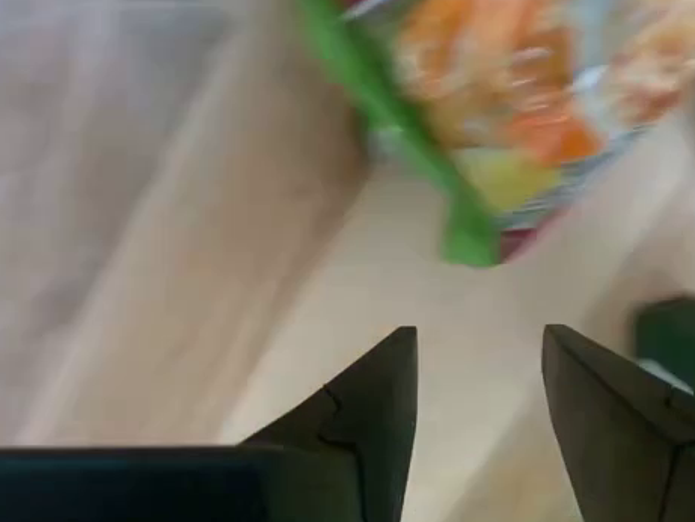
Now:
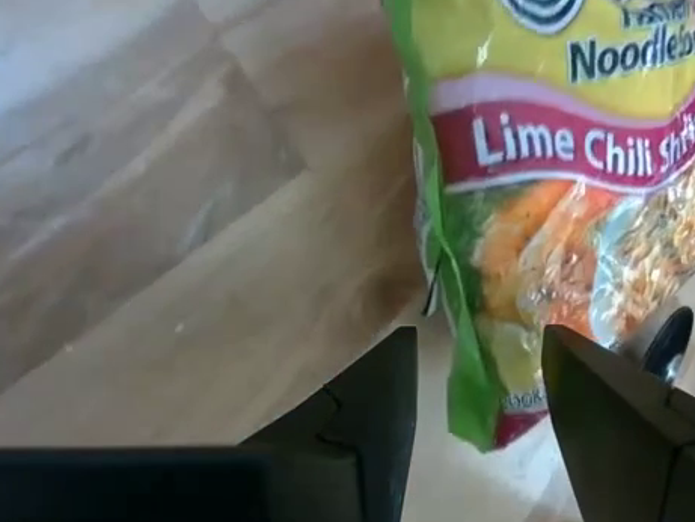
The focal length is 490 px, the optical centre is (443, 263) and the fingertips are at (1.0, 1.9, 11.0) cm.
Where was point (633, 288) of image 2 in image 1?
[655, 52]
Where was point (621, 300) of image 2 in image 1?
[632, 76]
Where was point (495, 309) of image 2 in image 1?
[447, 140]
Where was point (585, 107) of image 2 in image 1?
out of view
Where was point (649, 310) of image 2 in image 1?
[694, 70]
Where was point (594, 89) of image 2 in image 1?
out of view
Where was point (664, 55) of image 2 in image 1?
out of view
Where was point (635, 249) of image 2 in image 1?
out of view
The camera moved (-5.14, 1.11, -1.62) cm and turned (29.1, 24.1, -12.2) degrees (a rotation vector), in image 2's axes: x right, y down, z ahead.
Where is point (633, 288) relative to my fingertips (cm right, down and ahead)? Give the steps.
Same point in image 1: (655, 52)
Lens distortion: small
Corrected for the turn = (655, 52) rotated by (-29.1, -24.1, 12.2) degrees = (438, 342)
Shift in x = 438 - 633 = -195 px
Pixels from centre = 438 - 443 = -5 px
Depth = (focal length × move right - pixels from centre × move ahead) / shift = (490 × (-5.14) - (-5) × (-1.62)) / (-195) = (-2518.6 - 8.1) / (-195) = -2526.7 / (-195) = 13.0 cm
Right of the camera = (x - centre x) × depth / focal length = (633 - 443) × 13.0 / 490 = 5.0 cm
Down from the camera = (y - centre y) × depth / focal length = (288 - 263) × 13.0 / 490 = 0.7 cm
Offset = (right, down, depth) - fingertips = (5.0, 0.7, 13.0) - (1.0, 1.9, 11.0) = (4.0, -1.2, 2.0) cm
Would the fingertips close on that exact spot? no
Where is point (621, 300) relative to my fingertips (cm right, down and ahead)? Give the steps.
Same point in image 1: (632, 76)
Lens distortion: small
Corrected for the turn = (632, 76) rotated by (-29.1, -24.1, 12.2) degrees = (417, 357)
Shift in x = 417 - 621 = -204 px
Pixels from centre = 417 - 443 = -26 px
Depth = (focal length × move right - pixels from centre × move ahead) / shift = (490 × (-5.14) - (-26) × (-1.62)) / (-204) = (-2518.6 - 42.12) / (-204) = -2560.72 / (-204) = 12.6 cm
Right of the camera = (x - centre x) × depth / focal length = (621 - 443) × 12.6 / 490 = 4.6 cm
Down from the camera = (y - centre y) × depth / focal length = (300 - 263) × 12.6 / 490 = 1.0 cm
Offset = (right, down, depth) - fingertips = (4.6, 1.0, 12.6) - (1.0, 1.9, 11.0) = (3.6, -0.9, 1.6) cm
Would the fingertips close on that exact spot? no
